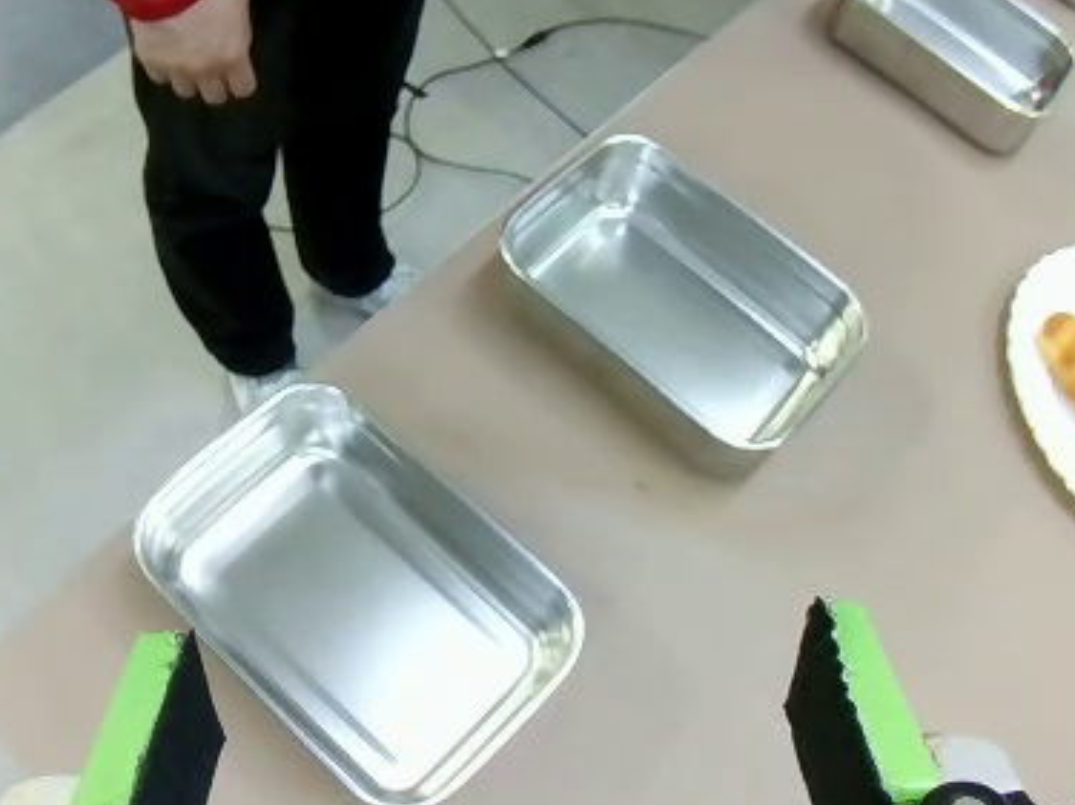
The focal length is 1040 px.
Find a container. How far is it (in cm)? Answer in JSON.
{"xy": [675, 296], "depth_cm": 58.9}
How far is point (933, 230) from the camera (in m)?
0.629
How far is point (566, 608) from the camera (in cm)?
44.3
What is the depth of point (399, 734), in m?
0.462
